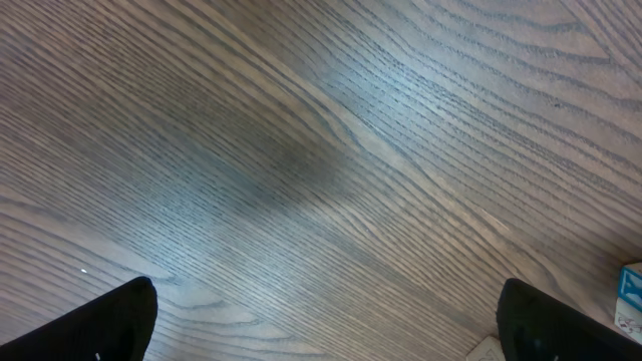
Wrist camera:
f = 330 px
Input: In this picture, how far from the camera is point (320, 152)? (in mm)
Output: about 207 mm
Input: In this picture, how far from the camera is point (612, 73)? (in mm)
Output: about 203 mm
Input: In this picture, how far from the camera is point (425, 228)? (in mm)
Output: about 229 mm
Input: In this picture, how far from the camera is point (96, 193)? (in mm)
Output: about 204 mm
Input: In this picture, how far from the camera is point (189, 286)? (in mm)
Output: about 231 mm
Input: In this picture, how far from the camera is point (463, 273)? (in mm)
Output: about 244 mm
